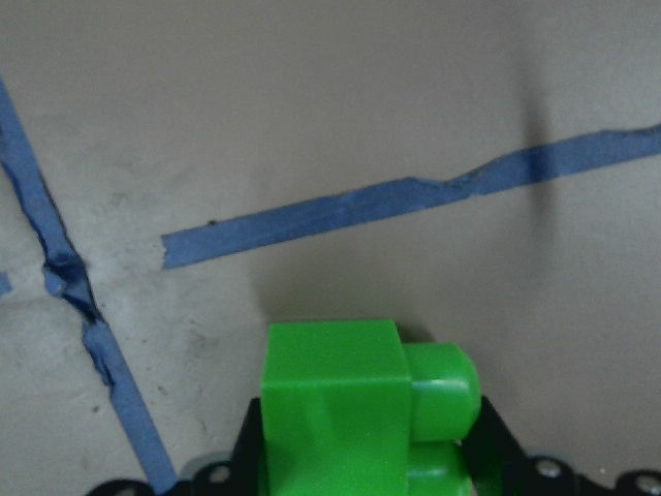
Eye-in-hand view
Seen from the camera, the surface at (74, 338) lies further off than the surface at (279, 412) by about 2.5 centimetres.
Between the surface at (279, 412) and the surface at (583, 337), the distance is 9.9 centimetres.
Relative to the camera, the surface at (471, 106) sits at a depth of 12.7 centimetres.
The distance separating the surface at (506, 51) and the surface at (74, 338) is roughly 14.7 centimetres.
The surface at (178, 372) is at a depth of 15.1 centimetres.
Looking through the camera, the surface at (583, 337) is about 15.3 centimetres away.
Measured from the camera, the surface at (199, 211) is 13.4 centimetres away.
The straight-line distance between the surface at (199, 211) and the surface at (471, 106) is 7.9 centimetres.
